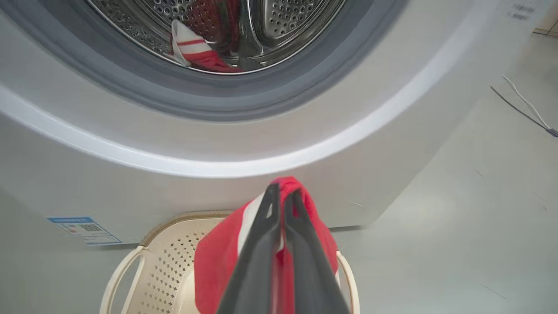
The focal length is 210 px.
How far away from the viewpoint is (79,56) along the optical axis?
0.156 m

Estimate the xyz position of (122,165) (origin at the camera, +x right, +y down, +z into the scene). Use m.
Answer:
(-0.166, 0.011, 0.222)

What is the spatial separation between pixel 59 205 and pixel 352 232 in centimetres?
48.0

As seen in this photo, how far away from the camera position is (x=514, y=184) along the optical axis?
0.604 m

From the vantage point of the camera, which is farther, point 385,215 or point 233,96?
point 385,215

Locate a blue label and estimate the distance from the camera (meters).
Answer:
(83, 229), 0.308 meters

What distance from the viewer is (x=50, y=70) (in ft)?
0.524

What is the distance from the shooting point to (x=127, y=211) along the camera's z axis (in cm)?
28.6

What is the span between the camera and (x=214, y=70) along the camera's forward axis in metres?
0.243

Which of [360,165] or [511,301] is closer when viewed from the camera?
[360,165]

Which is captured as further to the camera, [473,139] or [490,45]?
[473,139]

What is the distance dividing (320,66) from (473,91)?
16.2cm

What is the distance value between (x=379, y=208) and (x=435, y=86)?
10.00 inches

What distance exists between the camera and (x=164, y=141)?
229 millimetres

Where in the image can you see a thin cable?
[528, 117]

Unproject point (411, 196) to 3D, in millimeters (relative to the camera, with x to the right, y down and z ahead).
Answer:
(332, 105, 531)

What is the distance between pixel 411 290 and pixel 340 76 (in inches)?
16.16

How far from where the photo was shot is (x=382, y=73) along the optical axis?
0.657 ft

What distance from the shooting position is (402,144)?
0.257 meters
